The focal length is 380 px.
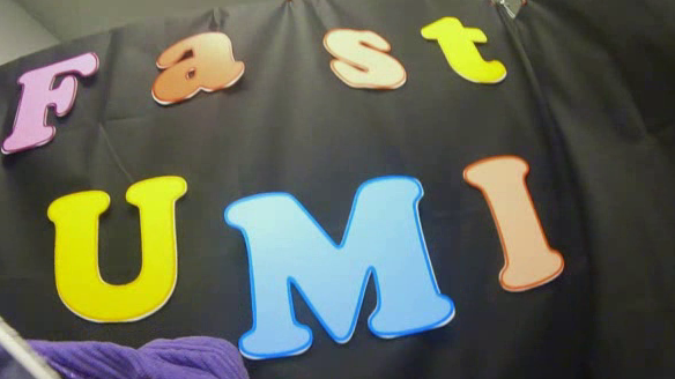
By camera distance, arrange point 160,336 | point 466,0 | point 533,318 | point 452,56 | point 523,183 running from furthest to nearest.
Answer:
point 466,0, point 452,56, point 523,183, point 533,318, point 160,336

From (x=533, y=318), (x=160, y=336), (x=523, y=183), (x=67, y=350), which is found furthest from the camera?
(x=523, y=183)

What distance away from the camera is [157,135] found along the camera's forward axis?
711 mm

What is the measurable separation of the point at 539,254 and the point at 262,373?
0.566 m

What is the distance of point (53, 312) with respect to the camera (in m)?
0.516

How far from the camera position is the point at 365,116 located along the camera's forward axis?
741 mm

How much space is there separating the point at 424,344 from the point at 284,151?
46.4 centimetres

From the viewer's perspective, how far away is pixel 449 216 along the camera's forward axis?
2.157 ft

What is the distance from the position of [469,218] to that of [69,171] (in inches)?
32.76

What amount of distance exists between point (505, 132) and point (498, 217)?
0.230 metres

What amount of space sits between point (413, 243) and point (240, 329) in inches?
12.87

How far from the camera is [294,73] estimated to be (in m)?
0.785

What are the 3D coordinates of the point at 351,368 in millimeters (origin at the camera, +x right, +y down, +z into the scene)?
(38, 312, 519)

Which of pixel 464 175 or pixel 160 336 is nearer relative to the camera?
pixel 160 336

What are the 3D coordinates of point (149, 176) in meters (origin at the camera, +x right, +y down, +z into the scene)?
(-0.370, -0.035, 0.668)

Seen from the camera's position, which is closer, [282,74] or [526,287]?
[526,287]

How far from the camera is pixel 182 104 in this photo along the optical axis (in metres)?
0.748

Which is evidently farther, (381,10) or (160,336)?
(381,10)

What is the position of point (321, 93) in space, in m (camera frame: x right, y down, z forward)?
(-0.025, -0.231, 0.763)

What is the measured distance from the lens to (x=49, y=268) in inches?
21.84

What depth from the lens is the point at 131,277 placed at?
574 millimetres

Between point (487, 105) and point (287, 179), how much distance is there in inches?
19.67

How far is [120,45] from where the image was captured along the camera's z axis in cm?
80.9
